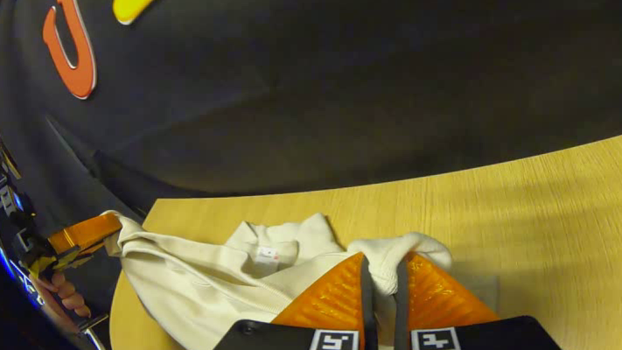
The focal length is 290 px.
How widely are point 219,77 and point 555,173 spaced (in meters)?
0.388

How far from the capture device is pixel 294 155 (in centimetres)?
35.9

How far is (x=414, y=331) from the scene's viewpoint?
0.071 metres

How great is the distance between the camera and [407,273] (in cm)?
11.5

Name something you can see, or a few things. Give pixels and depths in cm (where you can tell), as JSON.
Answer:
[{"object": "table", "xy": [565, 251], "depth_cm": 16.5}, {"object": "garment", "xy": [206, 286]}]

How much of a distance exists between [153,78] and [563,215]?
20.27 inches

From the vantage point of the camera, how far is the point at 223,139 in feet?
1.239

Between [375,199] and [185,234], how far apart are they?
391 mm

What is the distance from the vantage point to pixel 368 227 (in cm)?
31.6

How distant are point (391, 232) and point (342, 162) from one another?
0.112m

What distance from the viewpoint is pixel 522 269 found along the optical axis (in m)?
0.184

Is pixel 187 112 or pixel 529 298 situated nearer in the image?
pixel 529 298

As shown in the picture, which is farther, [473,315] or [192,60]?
[192,60]

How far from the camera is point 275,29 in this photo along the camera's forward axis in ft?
0.727

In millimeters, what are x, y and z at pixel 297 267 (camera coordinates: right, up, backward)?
(-21, -118, -305)

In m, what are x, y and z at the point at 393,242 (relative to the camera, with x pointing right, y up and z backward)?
(0.043, -0.043, -0.145)

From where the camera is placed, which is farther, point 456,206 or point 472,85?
point 456,206

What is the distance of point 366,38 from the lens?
205 millimetres
